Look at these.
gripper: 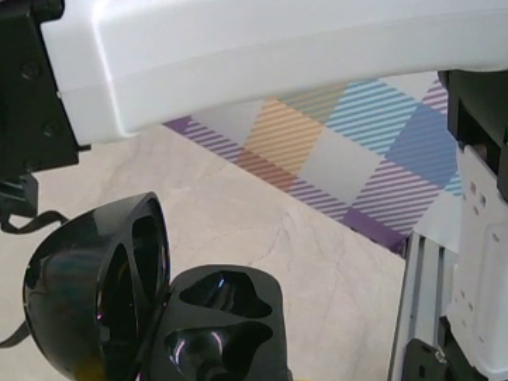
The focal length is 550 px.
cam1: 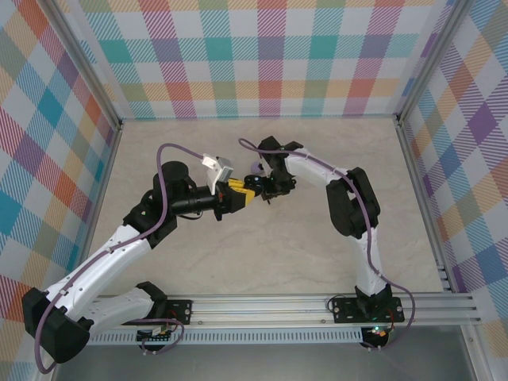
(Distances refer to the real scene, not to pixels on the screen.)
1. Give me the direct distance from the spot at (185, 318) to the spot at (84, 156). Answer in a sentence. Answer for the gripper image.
Taking depth into account, the spot at (185, 318) and the spot at (84, 156) are 57.3 cm apart.
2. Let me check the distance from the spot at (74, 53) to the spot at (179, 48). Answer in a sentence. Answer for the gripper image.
The distance of the spot at (74, 53) from the spot at (179, 48) is about 3.4 cm.
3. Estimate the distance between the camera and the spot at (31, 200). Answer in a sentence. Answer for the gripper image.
The spot at (31, 200) lies at roughly 21.7 cm from the camera.
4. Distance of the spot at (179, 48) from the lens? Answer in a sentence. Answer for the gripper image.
Seen from the camera, the spot at (179, 48) lies at a depth of 18.3 cm.
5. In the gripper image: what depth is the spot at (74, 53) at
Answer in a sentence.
The z-distance from the camera to the spot at (74, 53) is 16.9 cm.
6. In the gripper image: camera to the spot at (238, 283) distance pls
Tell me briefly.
The spot at (238, 283) is at a depth of 10.0 cm.
